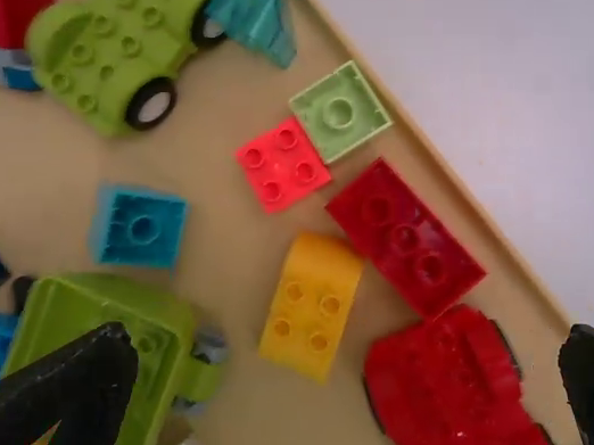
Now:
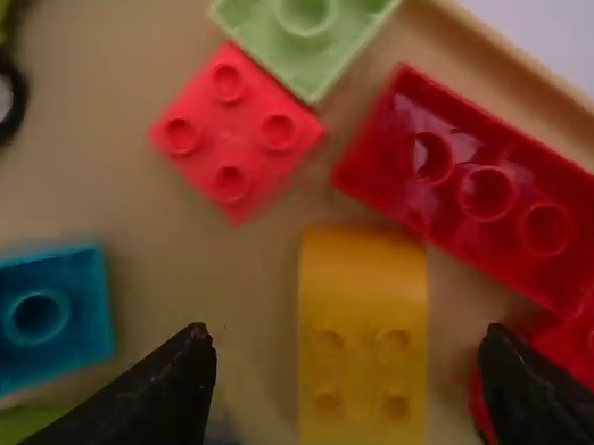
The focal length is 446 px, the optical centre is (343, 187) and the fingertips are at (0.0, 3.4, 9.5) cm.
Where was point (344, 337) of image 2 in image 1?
[303, 292]
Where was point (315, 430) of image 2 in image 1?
[270, 342]
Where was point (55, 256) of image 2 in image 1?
[166, 200]
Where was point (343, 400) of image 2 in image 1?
[290, 329]
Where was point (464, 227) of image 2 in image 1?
[389, 255]
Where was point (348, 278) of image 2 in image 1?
[316, 261]
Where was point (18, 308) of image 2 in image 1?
[136, 222]
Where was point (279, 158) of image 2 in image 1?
[301, 187]
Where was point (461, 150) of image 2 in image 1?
[397, 212]
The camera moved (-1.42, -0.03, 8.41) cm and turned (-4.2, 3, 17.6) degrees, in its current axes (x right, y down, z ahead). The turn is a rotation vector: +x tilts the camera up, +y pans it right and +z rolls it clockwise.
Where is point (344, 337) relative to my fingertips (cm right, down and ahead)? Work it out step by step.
Match in image 1: (303, 292)
Lens distortion: small
With the camera's turn undone = (303, 292) rotated by (4.2, -3, -17.6) degrees = (309, 269)
Parallax in y = 269 - 337 = -68 px
Pixels from centre = 269 - 187 = 82 px
Depth = (focal length * move down - pixels from centre * move ahead) / parallax = (446 * (-0.03) - 82 * 8.41) / (-68) = (-13.38 - 689.62) / (-68) = -703 / (-68) = 10.3 cm
Right of the camera = (x - centre x) * depth / focal length = (344 - 343) * 10.3 / 446 = 0.0 cm
Down from the camera = (y - centre y) * depth / focal length = (337 - 187) * 10.3 / 446 = 3.5 cm
Offset = (right, down, depth) - fingertips = (0.0, 3.5, 10.3) - (0.0, 3.4, 9.5) = (0.0, 0.1, 0.8) cm
Is that point where the fingertips would close? maybe
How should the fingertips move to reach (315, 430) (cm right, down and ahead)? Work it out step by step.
Match in image 1: (270, 342)
Lens distortion: small
With the camera's turn undone = (270, 342) rotated by (4.2, -3, -17.6) degrees = (293, 326)
Parallax in y = 326 - 430 = -104 px
Pixels from centre = 326 - 187 = 139 px
Depth = (focal length * move down - pixels from centre * move ahead) / parallax = (446 * (-0.03) - 139 * 8.41) / (-104) = (-13.38 - 1168.99) / (-104) = -1182.37 / (-104) = 11.4 cm
Right of the camera = (x - centre x) * depth / focal length = (315 - 343) * 11.4 / 446 = -0.7 cm
Down from the camera = (y - centre y) * depth / focal length = (430 - 187) * 11.4 / 446 = 6.2 cm
Offset = (right, down, depth) - fingertips = (-0.7, 6.2, 11.4) - (0.0, 3.4, 9.5) = (-0.7, 2.8, 1.9) cm
Is that point where the fingertips would close? no
